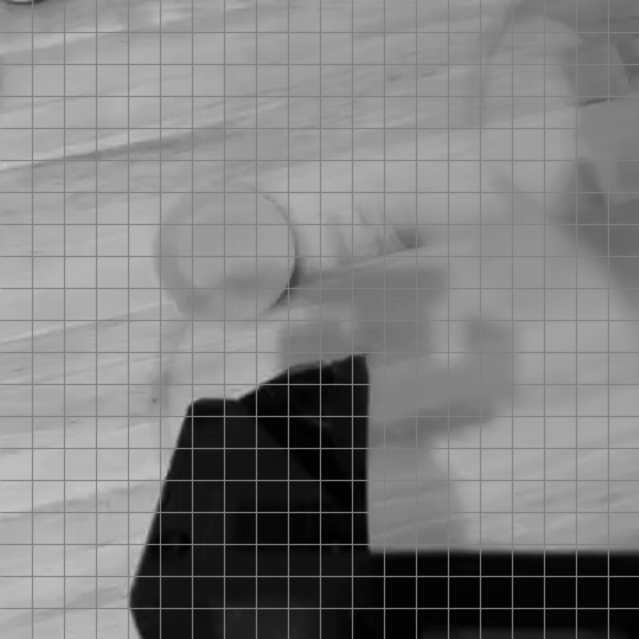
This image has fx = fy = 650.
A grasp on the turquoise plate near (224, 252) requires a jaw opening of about 117 millimeters.
